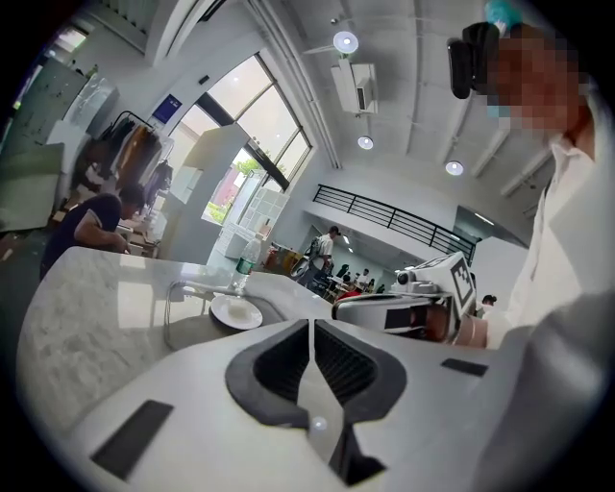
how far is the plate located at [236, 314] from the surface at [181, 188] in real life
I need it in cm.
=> 198.0 cm
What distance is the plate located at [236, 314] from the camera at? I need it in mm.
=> 361 mm
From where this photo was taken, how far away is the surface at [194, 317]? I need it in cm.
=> 26.7 cm
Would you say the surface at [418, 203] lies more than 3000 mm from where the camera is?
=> yes
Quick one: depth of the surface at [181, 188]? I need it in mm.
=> 1397 mm
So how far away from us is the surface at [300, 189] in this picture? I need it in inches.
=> 193.5 in
